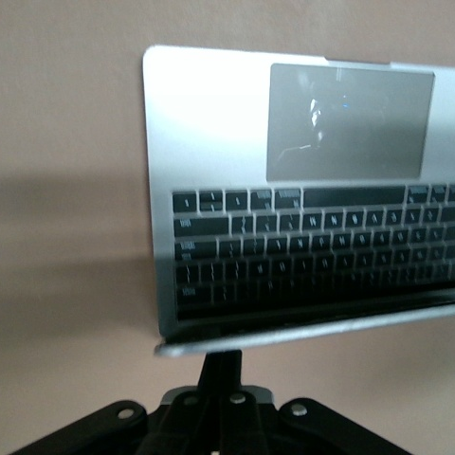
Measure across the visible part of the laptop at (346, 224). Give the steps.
Actual size ≈ 22.2 cm
Opposite edges: (338, 60), (352, 329)
Apparent size = sqrt((352 - 338)^2 + (329 - 60)^2) = 269 px
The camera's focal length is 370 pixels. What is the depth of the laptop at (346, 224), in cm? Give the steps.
Depth = focal length * actual size / apparent size = 370 * 22.2 / 269 = 30.5 cm
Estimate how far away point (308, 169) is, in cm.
27.9
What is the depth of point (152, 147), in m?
0.246
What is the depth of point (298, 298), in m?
0.311
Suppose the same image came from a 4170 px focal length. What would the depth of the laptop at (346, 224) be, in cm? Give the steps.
Depth = focal length * actual size / apparent size = 4170 * 22.2 / 269 = 344.1 cm
